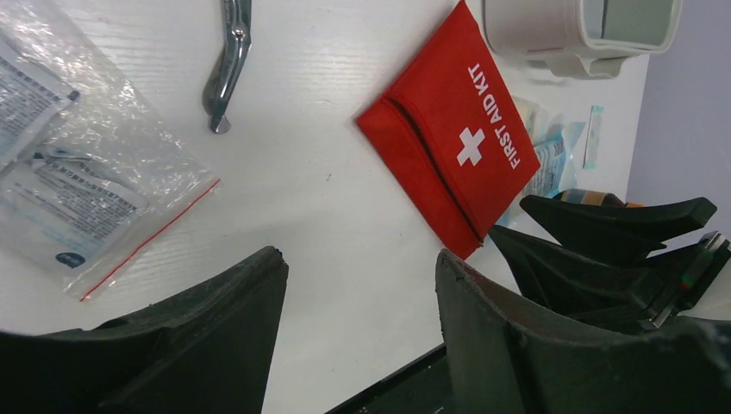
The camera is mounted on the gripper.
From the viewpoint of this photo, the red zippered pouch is 11.4 inches away.
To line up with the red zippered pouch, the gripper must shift right.
